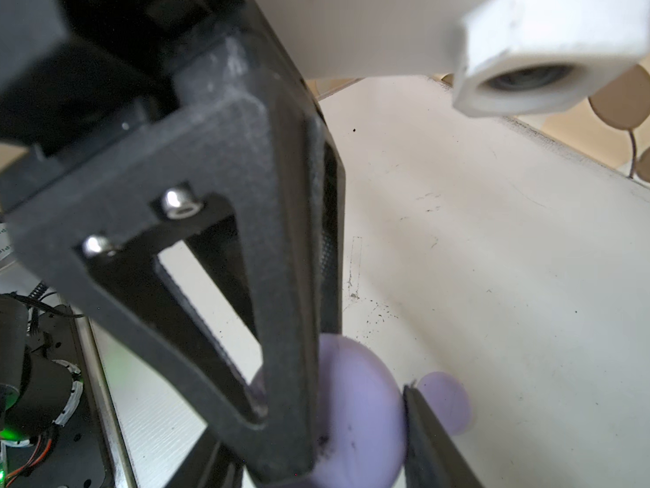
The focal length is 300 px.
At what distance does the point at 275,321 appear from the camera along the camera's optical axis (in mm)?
64

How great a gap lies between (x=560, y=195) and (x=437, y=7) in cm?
49.0

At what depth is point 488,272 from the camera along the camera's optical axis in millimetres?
371

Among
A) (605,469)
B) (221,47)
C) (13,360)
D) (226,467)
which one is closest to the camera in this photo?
(221,47)

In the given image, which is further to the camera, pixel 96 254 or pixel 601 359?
pixel 601 359

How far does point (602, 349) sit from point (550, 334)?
0.05m

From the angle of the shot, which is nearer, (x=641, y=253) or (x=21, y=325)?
(x=21, y=325)

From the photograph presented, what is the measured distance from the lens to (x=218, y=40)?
0.05 metres

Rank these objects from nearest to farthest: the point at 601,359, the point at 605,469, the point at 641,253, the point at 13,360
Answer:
the point at 13,360
the point at 605,469
the point at 601,359
the point at 641,253

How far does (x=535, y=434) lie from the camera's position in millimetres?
278

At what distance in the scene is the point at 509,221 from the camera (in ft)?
1.36

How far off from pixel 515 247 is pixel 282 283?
0.42 m

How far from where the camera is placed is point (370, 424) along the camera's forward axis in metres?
0.08

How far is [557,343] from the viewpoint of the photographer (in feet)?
1.06

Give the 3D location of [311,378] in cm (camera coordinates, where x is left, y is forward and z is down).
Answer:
(0.3, 6.9, 2.9)

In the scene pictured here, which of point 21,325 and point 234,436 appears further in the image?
point 21,325

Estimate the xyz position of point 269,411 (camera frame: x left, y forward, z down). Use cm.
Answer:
(1.3, 7.0, 3.6)

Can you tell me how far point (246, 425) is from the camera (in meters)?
0.07

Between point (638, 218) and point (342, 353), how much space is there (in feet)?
1.76

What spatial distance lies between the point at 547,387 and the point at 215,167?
1.228 ft

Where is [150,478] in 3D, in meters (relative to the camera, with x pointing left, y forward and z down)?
(0.157, 0.267, 0.196)

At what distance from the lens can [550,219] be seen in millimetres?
414

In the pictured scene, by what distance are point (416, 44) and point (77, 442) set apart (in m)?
0.39
